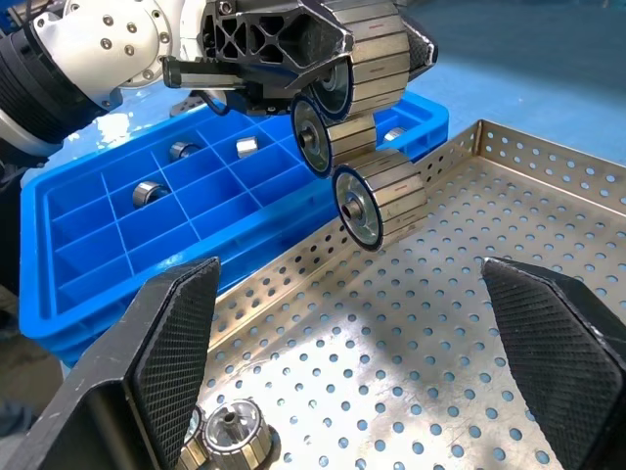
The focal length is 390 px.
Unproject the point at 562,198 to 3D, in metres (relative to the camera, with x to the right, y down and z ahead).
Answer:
(0.210, -0.033, 0.314)

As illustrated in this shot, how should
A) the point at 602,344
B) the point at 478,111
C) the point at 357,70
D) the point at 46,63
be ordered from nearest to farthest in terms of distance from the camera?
the point at 602,344
the point at 357,70
the point at 46,63
the point at 478,111

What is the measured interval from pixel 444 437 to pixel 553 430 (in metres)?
0.15

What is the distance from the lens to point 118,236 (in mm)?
342

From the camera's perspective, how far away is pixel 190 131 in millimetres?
427

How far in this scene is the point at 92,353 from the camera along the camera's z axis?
6.2 centimetres

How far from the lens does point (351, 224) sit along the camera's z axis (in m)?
0.17

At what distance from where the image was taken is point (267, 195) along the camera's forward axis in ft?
1.13

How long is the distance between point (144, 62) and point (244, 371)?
20.0 cm

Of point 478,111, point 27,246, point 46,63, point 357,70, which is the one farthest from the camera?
point 478,111

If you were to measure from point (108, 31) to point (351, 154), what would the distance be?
15.1 centimetres

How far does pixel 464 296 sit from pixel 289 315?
4.93 inches

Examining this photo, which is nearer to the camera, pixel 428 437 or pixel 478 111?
pixel 428 437

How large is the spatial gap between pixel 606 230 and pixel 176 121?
16.19 inches

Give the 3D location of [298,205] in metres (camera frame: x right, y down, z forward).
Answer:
(-0.008, -0.023, 0.277)

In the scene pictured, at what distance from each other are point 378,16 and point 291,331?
0.21 meters

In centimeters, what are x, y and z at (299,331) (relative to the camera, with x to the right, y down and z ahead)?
(-0.7, 6.6, 27.2)

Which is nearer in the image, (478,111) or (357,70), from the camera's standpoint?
(357,70)

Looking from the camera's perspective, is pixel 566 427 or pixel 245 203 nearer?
pixel 566 427

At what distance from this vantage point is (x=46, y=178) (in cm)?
37.8

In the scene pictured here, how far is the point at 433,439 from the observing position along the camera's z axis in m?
0.21

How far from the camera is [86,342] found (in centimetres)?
24.2

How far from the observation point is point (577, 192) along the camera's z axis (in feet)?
1.02
